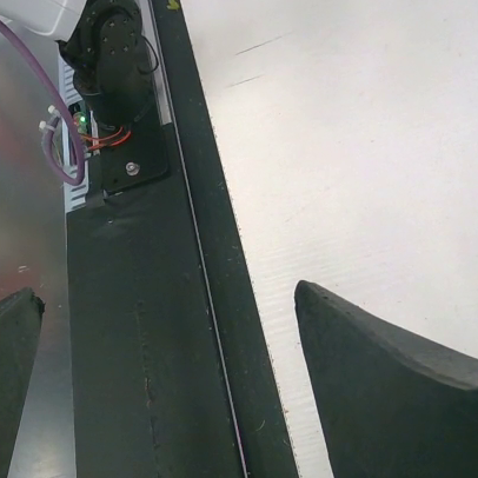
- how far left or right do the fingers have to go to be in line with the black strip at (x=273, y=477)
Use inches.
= 2.8 to the right
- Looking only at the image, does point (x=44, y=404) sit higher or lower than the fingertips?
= lower
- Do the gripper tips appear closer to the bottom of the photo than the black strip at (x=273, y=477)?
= no
